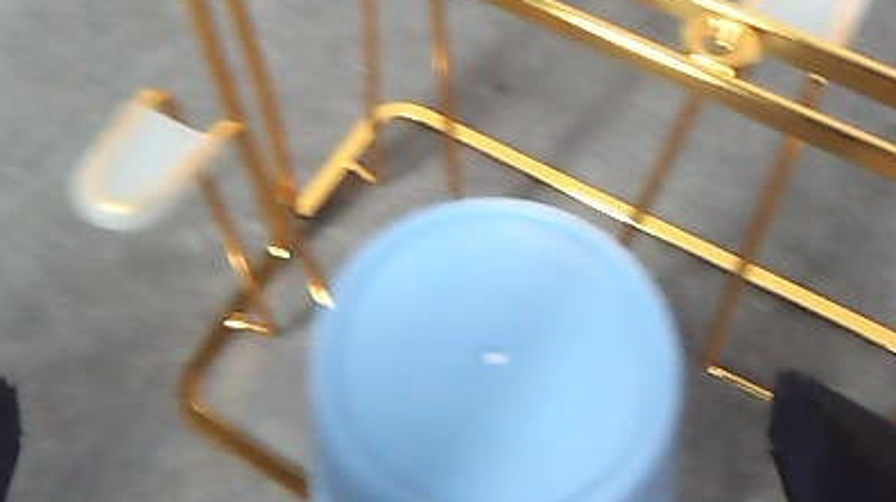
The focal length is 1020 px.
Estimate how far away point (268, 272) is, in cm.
32.8
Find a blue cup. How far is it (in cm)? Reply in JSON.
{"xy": [498, 358], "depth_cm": 15.6}
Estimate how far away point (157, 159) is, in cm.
18.5
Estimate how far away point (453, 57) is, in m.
0.37
